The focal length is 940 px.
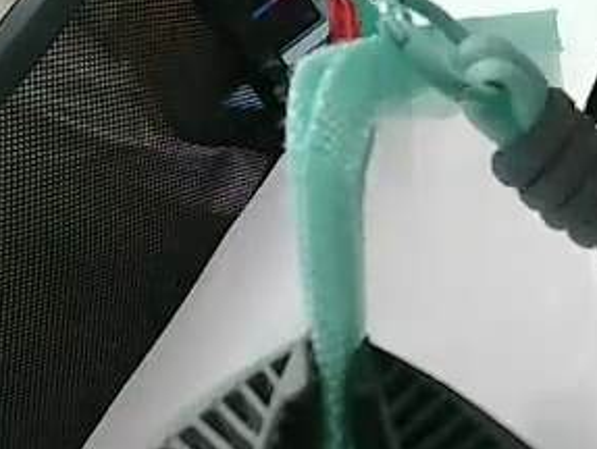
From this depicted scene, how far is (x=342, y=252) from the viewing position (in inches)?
4.99

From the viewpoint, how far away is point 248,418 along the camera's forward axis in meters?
0.12

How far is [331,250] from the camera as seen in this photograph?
126 millimetres

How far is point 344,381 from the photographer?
126mm

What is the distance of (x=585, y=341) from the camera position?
331 millimetres

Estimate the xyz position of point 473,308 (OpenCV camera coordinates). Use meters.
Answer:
(0.069, 0.033, 0.372)

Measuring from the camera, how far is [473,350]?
36.1 centimetres

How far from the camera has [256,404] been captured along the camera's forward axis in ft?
0.39

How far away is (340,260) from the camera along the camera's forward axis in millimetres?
127

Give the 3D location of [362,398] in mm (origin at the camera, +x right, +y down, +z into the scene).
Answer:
(8, 22, 122)

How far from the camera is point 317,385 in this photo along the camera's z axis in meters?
0.13

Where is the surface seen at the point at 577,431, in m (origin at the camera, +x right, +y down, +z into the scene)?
(0.093, 0.069, 0.315)
